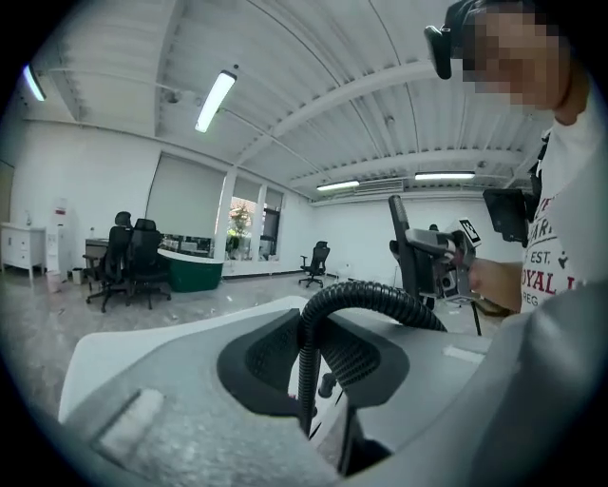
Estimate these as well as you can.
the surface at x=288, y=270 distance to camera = 14.9 ft
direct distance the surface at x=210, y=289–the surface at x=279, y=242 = 7.9 ft
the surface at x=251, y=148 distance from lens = 8.0 ft
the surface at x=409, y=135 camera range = 5.3 ft
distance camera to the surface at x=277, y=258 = 14.1 ft
